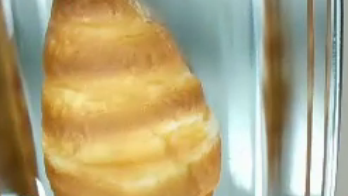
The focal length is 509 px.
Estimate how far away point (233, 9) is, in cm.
20.5
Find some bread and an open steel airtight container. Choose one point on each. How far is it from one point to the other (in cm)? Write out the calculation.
Bread: at (130, 134), depth ~ 17.5 cm
Open steel airtight container: at (327, 71), depth ~ 16.6 cm
Offset across the image ~ 7.0 cm
Depth offset = 17.5 - 16.6 = 0.9 cm
Distance = sqrt(offset across the image**2 + depth offset**2) = sqrt(7.0**2 + 0.9**2) = 7.1 cm
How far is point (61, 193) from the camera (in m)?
0.183
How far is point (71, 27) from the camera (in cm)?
17.4
